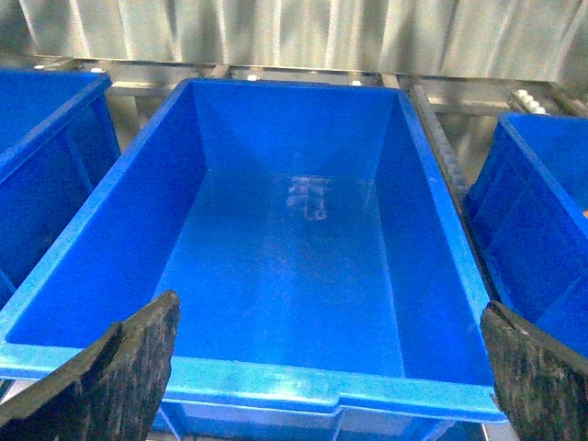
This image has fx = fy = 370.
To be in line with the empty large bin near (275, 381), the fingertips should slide 0.8 inches left.
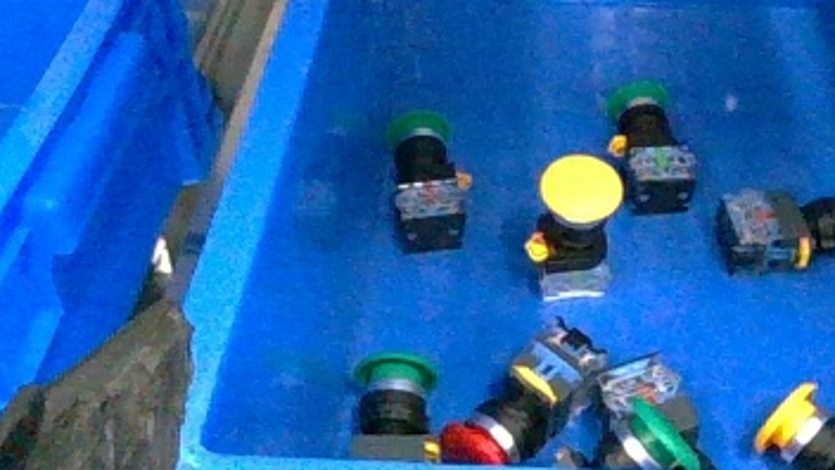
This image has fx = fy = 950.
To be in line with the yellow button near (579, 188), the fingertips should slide 1.6 inches right.
